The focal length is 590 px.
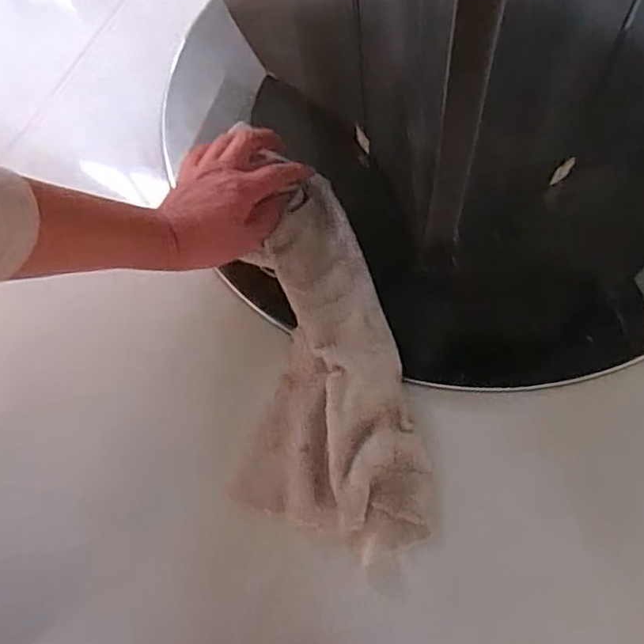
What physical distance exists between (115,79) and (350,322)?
1.142 feet

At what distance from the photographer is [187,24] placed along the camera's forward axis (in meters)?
0.593

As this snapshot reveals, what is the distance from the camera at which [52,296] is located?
48.5cm

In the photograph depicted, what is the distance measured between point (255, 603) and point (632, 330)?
334 mm

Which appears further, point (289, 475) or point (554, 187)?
point (554, 187)

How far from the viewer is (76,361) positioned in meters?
0.478

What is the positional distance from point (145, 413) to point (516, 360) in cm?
28.9

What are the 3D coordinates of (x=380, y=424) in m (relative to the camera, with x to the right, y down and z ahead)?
(0.043, 0.072, 0.417)

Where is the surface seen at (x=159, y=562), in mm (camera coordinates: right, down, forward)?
(-109, 164, 427)

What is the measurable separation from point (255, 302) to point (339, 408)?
0.392 feet

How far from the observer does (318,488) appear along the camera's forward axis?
413 millimetres

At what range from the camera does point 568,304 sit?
44.7cm

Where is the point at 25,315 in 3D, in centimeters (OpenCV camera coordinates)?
(-22.1, -0.6, 47.9)

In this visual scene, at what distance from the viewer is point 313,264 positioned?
1.516 feet

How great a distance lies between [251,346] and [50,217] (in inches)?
6.61

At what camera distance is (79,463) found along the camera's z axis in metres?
0.454

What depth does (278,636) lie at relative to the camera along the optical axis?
1.303ft

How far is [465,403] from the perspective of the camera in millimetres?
447

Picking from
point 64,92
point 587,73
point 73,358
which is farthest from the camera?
point 64,92

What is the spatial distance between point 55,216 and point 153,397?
0.524ft

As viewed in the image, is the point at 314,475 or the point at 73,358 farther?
the point at 73,358

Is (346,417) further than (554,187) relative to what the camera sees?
No

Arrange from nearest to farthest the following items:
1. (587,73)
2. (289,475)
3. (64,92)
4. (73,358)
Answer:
(587,73) → (289,475) → (73,358) → (64,92)
